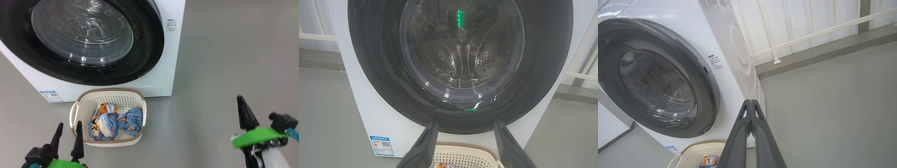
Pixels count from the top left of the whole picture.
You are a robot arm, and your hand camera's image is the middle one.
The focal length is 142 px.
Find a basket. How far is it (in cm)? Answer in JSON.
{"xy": [470, 155], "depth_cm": 51.9}
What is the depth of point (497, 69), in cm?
40.7
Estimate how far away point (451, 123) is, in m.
0.41
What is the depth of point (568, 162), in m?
0.67
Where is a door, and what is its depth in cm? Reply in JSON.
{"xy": [539, 72], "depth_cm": 34.0}
